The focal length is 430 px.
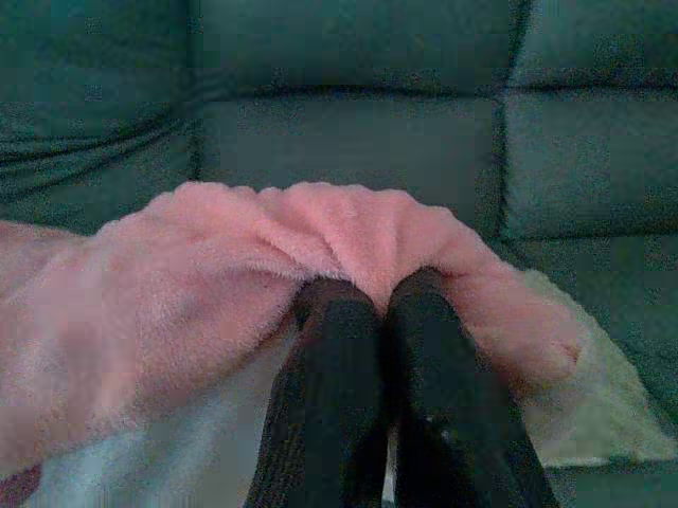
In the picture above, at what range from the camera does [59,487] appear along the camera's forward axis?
0.276 ft

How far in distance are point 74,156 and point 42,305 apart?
556 millimetres

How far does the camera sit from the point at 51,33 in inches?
19.75

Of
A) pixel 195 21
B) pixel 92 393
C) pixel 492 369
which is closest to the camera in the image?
pixel 492 369

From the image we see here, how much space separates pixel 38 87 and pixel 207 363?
605 mm

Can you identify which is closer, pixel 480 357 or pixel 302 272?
pixel 480 357

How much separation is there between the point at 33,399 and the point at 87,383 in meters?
0.010

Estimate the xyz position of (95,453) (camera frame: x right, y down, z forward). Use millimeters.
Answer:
(-50, 42, 86)

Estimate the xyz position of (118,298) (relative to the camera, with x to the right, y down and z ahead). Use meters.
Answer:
(-0.050, 0.011, 0.096)

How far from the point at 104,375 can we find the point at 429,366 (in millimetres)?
67

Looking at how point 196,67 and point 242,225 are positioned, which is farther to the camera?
point 196,67

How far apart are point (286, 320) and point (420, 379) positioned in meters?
0.046

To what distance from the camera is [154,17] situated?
0.520 m

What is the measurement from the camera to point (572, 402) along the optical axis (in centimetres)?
7.7

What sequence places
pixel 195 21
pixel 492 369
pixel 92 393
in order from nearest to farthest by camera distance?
pixel 492 369
pixel 92 393
pixel 195 21

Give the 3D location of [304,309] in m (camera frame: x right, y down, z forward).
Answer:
(-0.007, 0.013, 0.089)

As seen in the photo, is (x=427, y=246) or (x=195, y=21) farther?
(x=195, y=21)

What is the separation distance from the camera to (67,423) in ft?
0.279

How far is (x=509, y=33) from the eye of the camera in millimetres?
614

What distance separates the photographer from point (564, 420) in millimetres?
80

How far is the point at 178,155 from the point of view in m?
0.608

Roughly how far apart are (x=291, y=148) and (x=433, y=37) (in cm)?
25.9

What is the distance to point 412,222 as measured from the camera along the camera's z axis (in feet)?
0.361
